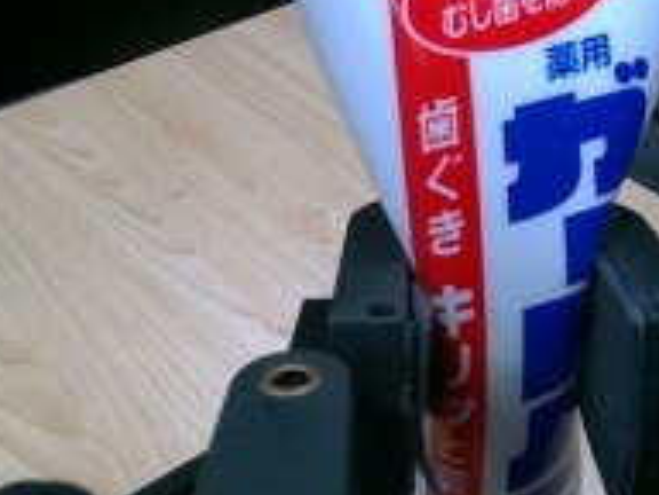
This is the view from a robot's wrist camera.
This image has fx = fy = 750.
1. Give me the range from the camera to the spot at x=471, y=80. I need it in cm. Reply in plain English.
Measured from the camera, the spot at x=471, y=80 is 7.2 cm away.
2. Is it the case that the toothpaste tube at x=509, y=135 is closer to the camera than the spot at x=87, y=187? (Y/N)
Y
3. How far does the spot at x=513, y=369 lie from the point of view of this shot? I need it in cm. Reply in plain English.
Relative to the camera, the spot at x=513, y=369 sits at a depth of 8.7 cm.
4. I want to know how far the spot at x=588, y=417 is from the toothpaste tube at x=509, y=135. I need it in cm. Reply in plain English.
A string stretched from the spot at x=588, y=417 to the toothpaste tube at x=509, y=135 would measure 3.7 cm.
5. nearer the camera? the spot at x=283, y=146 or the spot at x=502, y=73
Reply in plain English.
Between the spot at x=283, y=146 and the spot at x=502, y=73, the lens is nearest to the spot at x=502, y=73.
